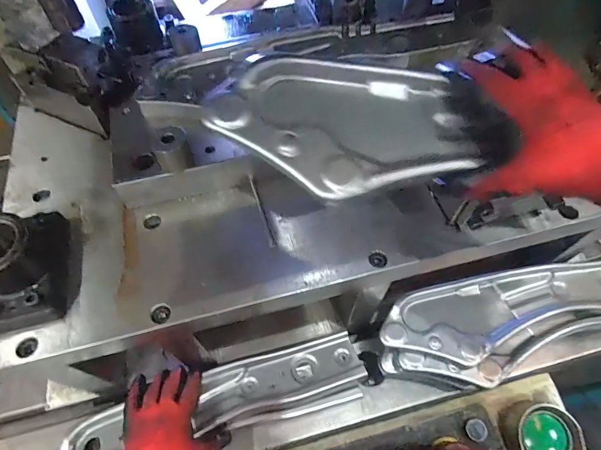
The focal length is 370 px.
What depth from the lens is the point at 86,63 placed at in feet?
1.603

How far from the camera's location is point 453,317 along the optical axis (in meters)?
0.539

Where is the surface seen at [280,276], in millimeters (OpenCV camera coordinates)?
(-23, 60, 419)

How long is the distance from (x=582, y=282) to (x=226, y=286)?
517 millimetres

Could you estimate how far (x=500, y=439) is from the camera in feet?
1.760

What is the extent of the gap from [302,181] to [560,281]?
48.4cm

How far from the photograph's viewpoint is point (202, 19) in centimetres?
109.1

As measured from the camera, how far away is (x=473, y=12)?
0.573 meters

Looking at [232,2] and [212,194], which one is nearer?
[212,194]

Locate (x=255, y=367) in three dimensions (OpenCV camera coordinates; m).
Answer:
(-0.068, 0.212, 0.529)

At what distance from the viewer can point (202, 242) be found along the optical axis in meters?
0.419

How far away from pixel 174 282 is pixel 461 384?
0.400m

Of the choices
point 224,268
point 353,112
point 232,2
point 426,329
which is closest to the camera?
point 353,112

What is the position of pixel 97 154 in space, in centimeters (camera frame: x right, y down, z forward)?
(-28.3, -9.7, 50.8)

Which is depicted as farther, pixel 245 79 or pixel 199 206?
pixel 199 206

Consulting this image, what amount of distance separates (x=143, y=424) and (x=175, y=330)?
12.7 cm

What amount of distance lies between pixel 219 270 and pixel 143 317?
94 mm

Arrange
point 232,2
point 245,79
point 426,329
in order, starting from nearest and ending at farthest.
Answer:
point 245,79 → point 426,329 → point 232,2

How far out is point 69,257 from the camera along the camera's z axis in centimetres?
40.0

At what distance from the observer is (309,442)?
0.521 m

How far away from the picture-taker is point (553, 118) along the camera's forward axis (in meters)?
0.264

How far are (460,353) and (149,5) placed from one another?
671mm
